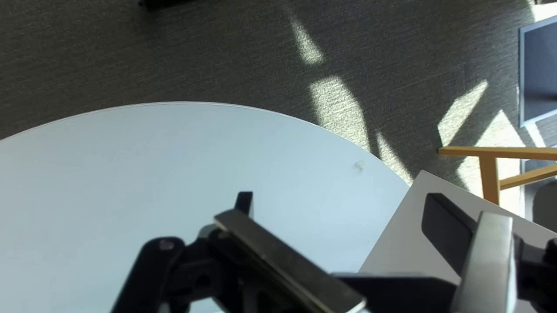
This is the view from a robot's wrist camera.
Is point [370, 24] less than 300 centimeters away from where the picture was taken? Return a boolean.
True
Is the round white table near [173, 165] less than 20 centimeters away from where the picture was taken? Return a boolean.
False
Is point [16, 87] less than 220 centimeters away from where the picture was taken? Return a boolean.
True
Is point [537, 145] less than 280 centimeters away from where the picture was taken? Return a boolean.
True
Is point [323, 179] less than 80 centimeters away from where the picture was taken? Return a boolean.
True
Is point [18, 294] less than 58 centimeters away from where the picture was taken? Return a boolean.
True
